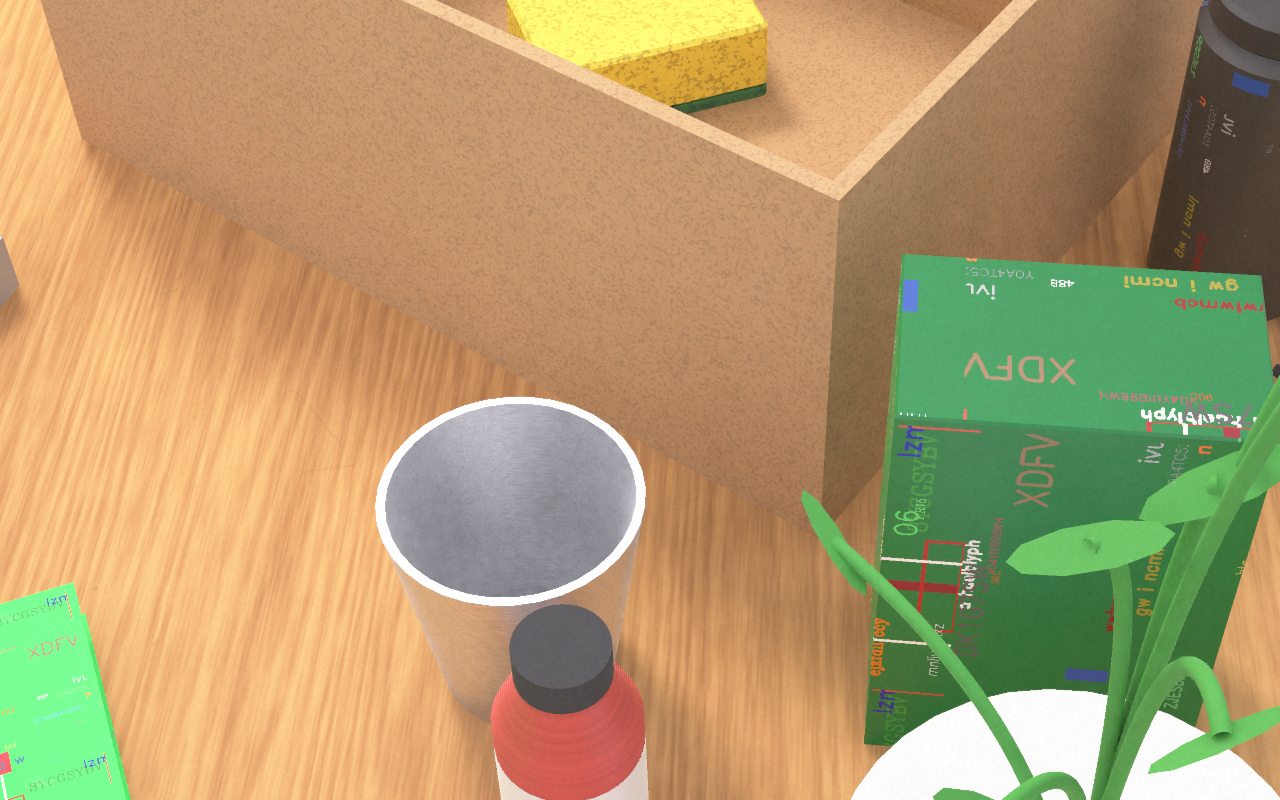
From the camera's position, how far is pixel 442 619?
668 millimetres

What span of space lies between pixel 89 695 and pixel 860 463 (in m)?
0.29

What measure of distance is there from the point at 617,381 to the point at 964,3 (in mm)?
294

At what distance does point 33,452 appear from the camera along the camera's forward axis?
815mm

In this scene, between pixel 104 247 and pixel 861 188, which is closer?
pixel 861 188

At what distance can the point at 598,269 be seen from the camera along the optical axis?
75.4 centimetres

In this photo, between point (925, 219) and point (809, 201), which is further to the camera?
point (925, 219)

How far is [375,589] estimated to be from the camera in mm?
765

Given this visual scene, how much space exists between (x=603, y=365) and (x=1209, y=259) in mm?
242

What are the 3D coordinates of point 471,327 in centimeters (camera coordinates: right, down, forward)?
(-6.8, -2.9, 83.4)

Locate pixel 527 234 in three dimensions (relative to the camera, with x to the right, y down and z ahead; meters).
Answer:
(-0.042, -0.061, 0.768)

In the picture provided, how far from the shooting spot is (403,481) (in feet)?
2.27

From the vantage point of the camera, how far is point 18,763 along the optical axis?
0.69 meters

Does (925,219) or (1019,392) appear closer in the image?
(1019,392)

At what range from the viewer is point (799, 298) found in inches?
27.25

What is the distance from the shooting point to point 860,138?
923 mm

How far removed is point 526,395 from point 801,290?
0.17 meters

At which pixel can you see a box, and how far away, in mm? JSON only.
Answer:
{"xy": [1045, 450], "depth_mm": 591}

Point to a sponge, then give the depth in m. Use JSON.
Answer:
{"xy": [656, 45], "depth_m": 0.907}
